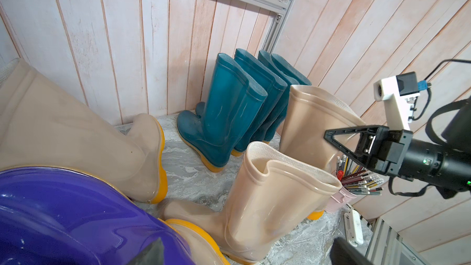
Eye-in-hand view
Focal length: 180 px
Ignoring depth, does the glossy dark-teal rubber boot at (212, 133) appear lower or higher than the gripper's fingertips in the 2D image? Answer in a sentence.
In the 2D image, the glossy dark-teal rubber boot at (212, 133) appears higher than the gripper's fingertips.
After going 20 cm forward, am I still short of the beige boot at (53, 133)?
No
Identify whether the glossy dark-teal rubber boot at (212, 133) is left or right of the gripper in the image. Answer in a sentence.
The side of the gripper that the glossy dark-teal rubber boot at (212, 133) is on is the left.
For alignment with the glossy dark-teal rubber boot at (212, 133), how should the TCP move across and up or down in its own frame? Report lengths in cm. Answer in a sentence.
The gripper should go 9.3 cm to the left and 9.6 cm down.
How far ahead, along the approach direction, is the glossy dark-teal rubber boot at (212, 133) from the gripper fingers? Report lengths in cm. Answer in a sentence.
The remaining forward travel before the fingers are even with the glossy dark-teal rubber boot at (212, 133) is 37.2 cm.
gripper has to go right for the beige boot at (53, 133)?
No
